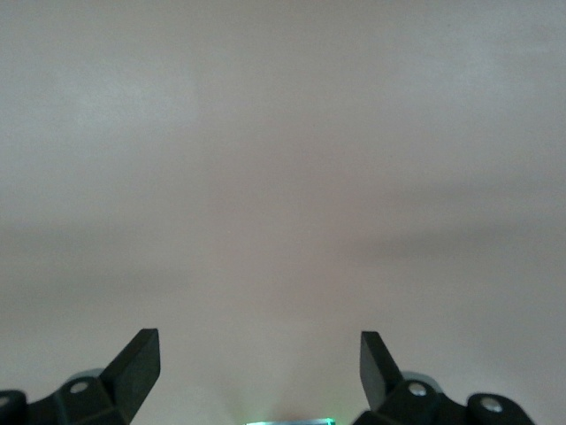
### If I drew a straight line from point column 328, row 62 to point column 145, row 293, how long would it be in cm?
~48.5 centimetres

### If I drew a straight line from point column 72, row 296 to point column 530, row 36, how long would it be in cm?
~83.6 centimetres

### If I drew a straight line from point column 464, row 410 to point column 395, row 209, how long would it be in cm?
~47.1 centimetres

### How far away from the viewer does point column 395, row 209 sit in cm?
~55.0 centimetres

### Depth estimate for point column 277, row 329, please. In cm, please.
~61.0 centimetres

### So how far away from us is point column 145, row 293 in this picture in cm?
~59.8 centimetres

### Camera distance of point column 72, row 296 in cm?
~60.2 centimetres

